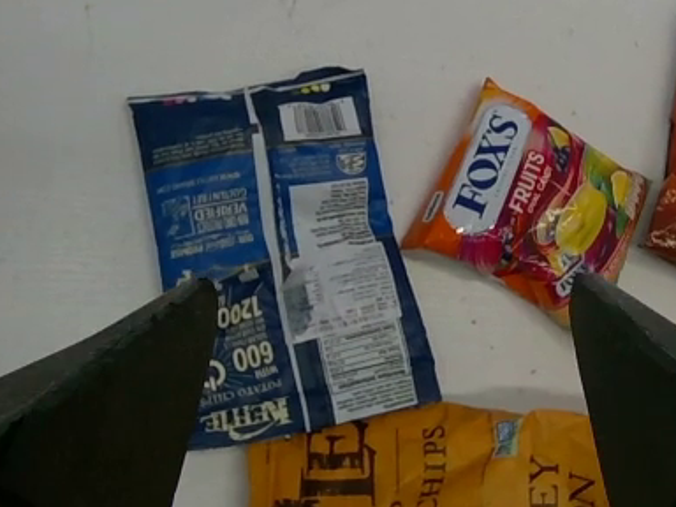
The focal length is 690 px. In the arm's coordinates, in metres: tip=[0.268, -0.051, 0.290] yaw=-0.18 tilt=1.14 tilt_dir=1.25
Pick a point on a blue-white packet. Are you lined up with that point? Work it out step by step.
Blue-white packet: at (293, 368)
Going straight down, the gripper lands at: (275, 331)
Offset right in the picture: about 0.011 m
Offset up in the picture: about -0.020 m
Picture right, in the arm's axes = (cos(yaw), sin(yaw)) = (cos(-0.18), sin(-0.18)) = (0.984, -0.179)
Picture up, in the arm's axes = (-sin(yaw), cos(yaw)) = (0.179, 0.984)
Move = offset right * picture right + offset up * picture up = 0.011 * (0.984, -0.179) + (-0.020) * (0.179, 0.984) = (0.007, -0.022) m
New position = tip + move = (0.268, -0.051) + (0.007, -0.022) = (0.275, -0.073) m
Length of the move = sqrt(0.007^2 + (-0.022)^2) = 0.023 m
Lined up (within 0.02 m)? 0.023 >= 0.02, so no
